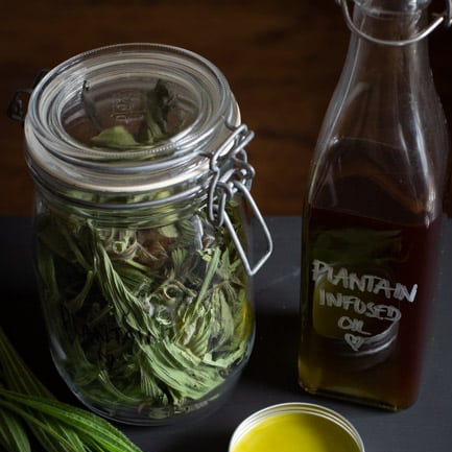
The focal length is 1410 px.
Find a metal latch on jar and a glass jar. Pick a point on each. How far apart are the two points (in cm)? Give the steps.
Metal latch on jar: pixel (233, 186), depth ≈ 65.6 cm
Glass jar: pixel (144, 229), depth ≈ 65.0 cm
Difference in the image plane ≈ 4.6 cm
Depth difference = 65.6 - 65.0 = 0.6 cm
Straight-line distance = √(difference in the image plane² + depth difference²) = √(4.6² + 0.6²) = 4.6 cm
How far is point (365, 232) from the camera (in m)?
0.647
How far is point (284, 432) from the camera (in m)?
0.691
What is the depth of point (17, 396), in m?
0.699
